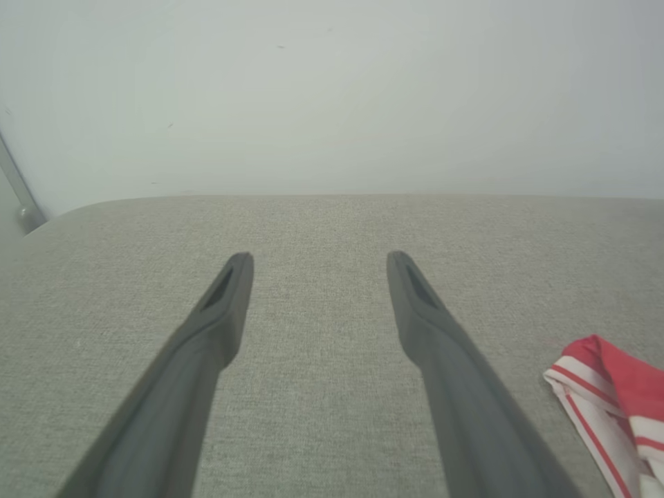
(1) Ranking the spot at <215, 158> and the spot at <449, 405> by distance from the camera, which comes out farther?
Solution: the spot at <215, 158>
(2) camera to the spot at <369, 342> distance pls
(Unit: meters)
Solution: roughly 0.232 m
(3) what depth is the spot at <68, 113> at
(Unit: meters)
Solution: roughly 0.600 m
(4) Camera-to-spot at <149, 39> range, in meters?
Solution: roughly 0.516 m
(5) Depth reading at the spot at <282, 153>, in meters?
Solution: roughly 0.612 m
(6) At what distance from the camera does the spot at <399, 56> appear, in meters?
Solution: roughly 0.506 m
